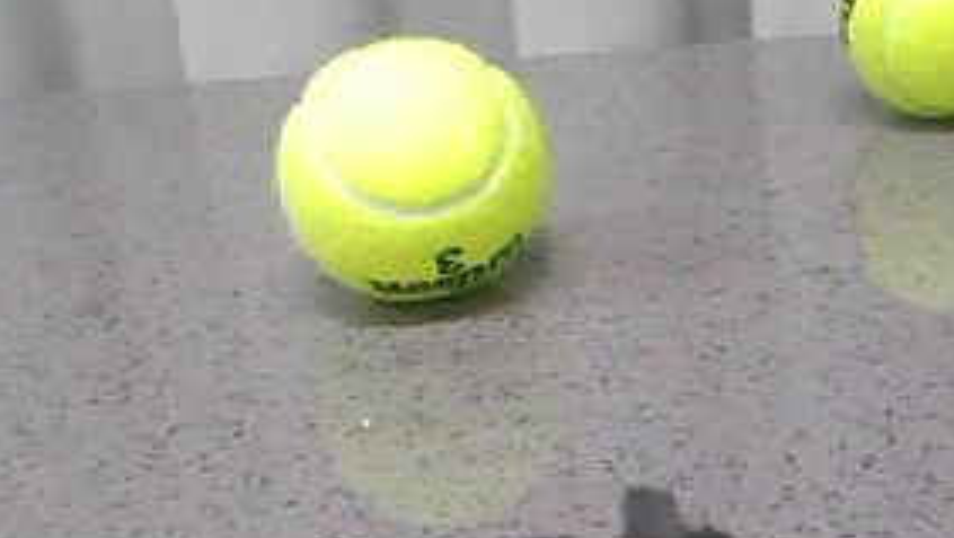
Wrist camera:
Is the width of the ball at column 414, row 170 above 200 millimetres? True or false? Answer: false
